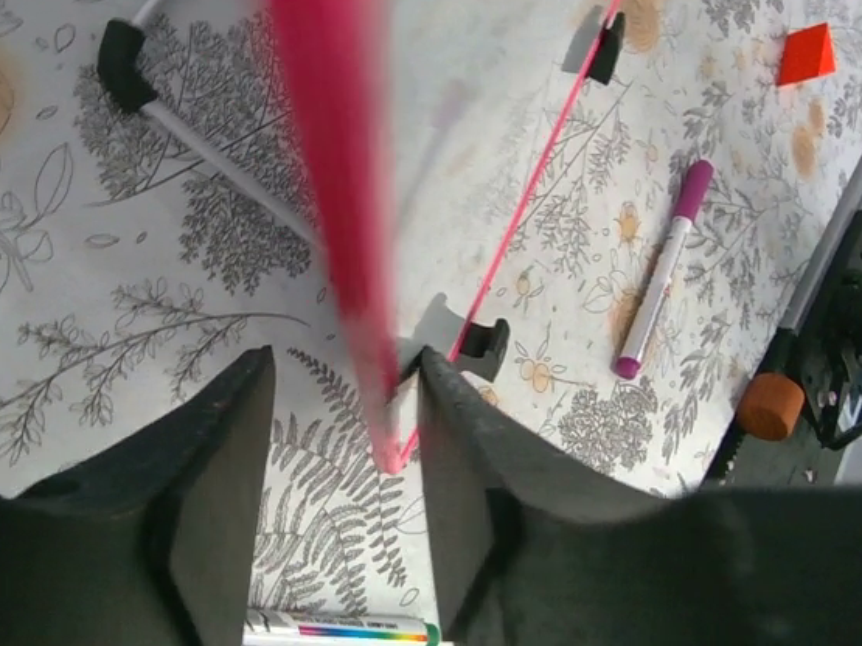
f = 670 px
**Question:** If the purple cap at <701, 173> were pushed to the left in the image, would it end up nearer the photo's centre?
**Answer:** Yes.

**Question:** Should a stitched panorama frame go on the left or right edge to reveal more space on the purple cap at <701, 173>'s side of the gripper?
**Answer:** Right.

